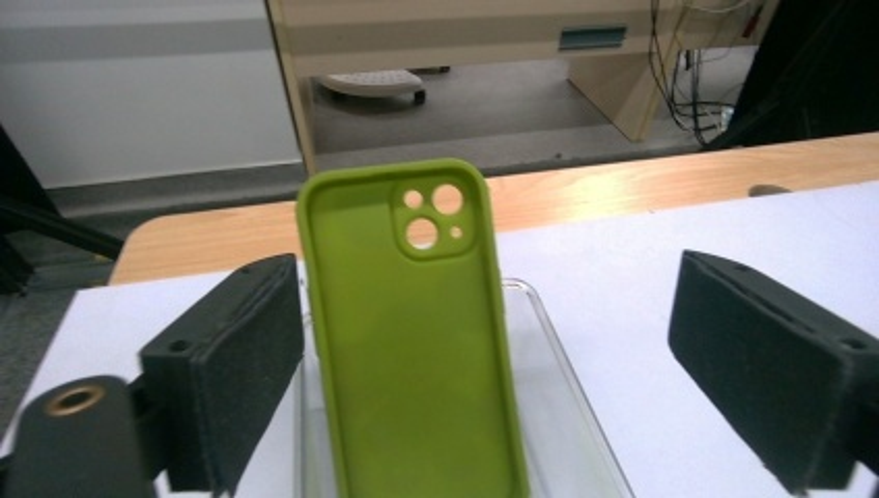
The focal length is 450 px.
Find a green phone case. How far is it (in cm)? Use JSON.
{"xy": [407, 297], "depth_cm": 18.3}
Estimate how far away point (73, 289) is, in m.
1.126
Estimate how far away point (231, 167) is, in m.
1.353
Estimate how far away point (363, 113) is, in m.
1.753
